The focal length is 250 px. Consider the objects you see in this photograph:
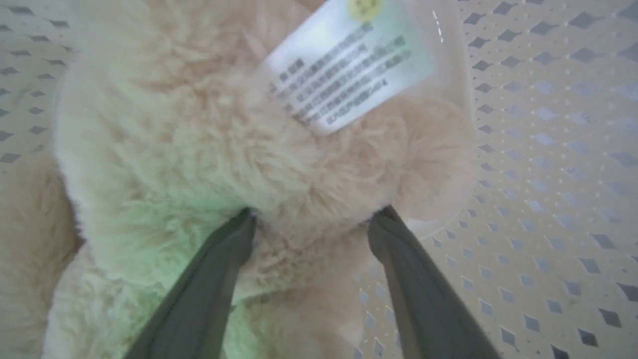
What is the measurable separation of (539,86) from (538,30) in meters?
0.024

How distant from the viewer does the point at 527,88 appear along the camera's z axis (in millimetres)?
113

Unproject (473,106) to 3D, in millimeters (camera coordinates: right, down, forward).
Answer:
(97, -41, 148)

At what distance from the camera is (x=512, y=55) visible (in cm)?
11.4

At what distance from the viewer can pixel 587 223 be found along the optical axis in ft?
0.348

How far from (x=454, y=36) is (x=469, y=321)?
147 mm

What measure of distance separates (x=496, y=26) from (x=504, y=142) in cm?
6.1

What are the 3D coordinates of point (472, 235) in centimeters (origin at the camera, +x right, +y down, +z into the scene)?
(9.9, 3.9, 15.2)

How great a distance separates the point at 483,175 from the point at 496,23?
0.088m

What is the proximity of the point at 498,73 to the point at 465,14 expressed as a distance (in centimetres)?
3.6

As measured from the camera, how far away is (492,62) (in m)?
0.125

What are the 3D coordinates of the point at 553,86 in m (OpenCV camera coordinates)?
(0.104, -0.038, 0.102)

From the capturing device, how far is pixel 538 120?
11.4 cm

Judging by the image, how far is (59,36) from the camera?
0.375 feet

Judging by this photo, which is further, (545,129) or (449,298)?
(545,129)

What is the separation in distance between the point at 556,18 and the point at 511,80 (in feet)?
0.107

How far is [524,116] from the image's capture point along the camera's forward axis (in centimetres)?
11.9

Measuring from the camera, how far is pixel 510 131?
13.0cm

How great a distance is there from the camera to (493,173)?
149 millimetres
